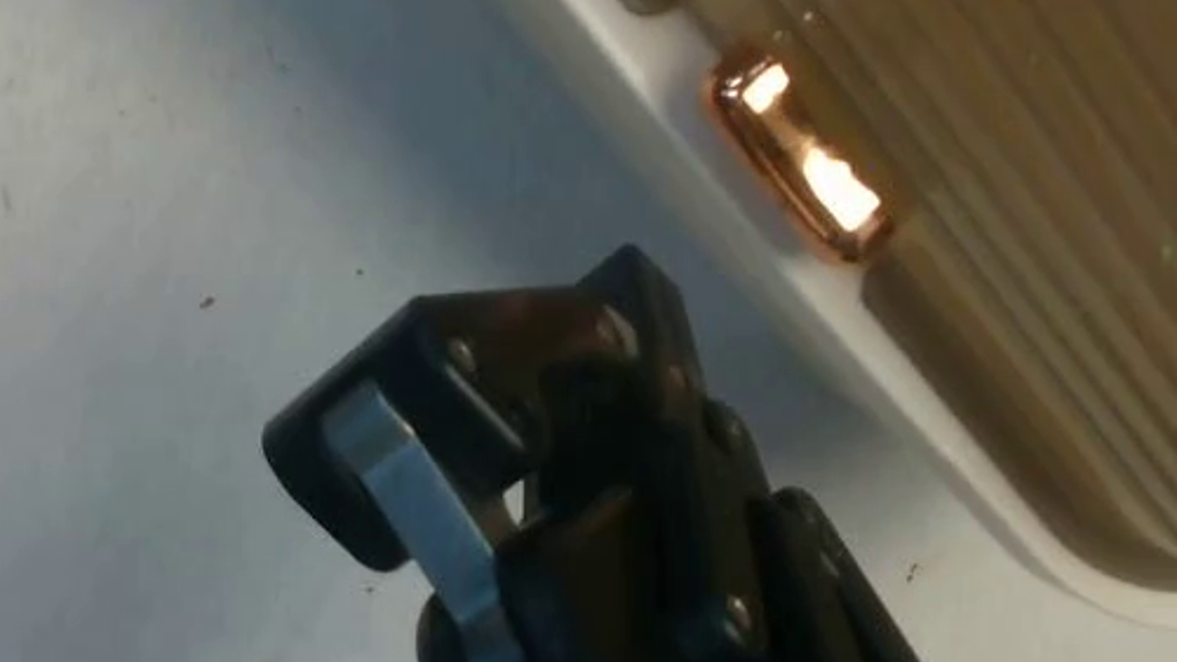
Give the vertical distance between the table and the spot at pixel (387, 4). It's 0.0cm up.
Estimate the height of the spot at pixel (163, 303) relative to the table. Its height is 0.0cm.
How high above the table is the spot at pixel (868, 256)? It's 13.3cm up.
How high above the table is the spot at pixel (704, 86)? It's 13.2cm up.
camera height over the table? The camera is at 37.3cm.
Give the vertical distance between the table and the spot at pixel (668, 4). Its height is 13.1cm.
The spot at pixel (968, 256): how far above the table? Its height is 13.7cm.
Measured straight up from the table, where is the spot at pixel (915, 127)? It's 14.0cm up.
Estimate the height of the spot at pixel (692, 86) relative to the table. Its height is 13.1cm.
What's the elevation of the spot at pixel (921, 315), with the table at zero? Its height is 12.9cm.
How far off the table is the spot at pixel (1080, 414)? It's 13.8cm up.
